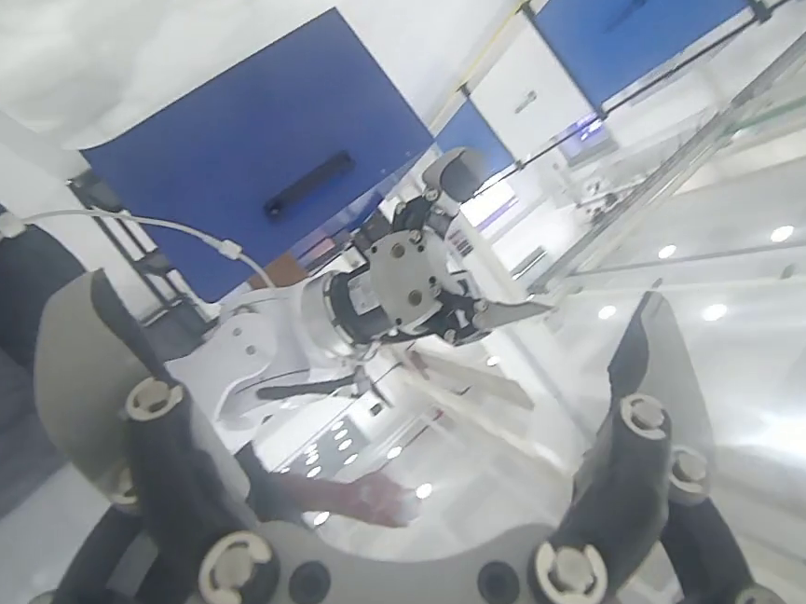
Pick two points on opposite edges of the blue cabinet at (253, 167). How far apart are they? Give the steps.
Physical size ≈ 36.7 cm
Edge pixels: (166, 217), (395, 87)
Apparent size = sqrt((395 - 166)^2 + (217 - 87)^2) = 263 px
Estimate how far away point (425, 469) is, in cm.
707.0
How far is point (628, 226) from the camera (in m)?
6.122
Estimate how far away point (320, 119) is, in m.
0.608
